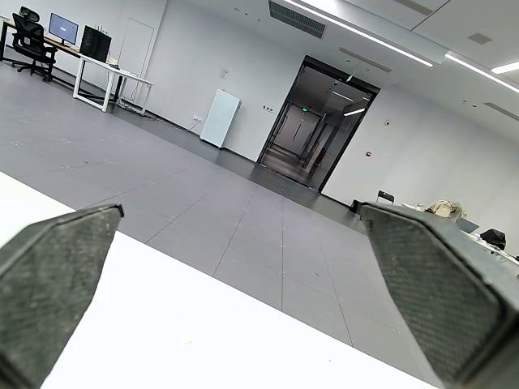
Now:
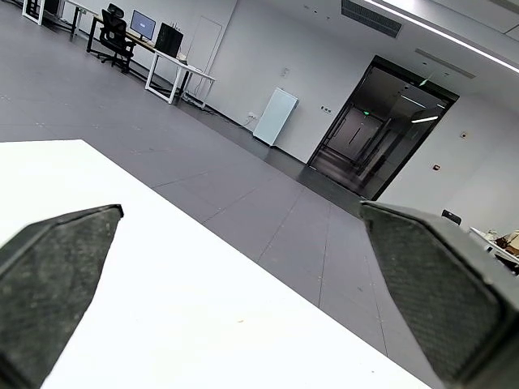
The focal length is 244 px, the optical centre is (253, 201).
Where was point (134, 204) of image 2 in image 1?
hidden
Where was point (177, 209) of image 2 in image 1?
hidden
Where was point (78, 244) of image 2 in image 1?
on the gripper
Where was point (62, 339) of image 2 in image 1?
on the gripper
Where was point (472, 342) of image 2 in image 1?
on the gripper
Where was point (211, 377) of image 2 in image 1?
out of view
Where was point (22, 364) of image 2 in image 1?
on the gripper
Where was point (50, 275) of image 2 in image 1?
on the gripper
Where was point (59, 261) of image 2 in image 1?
on the gripper
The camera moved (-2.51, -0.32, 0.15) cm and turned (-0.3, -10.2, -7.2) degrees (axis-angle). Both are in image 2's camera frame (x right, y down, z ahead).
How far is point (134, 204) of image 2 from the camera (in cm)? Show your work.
In image 1: hidden, so can't triangulate
Estimated depth ≈ 43.3 cm
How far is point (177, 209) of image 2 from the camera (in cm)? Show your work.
In image 1: hidden, so can't triangulate
Estimated depth ≈ 47.6 cm
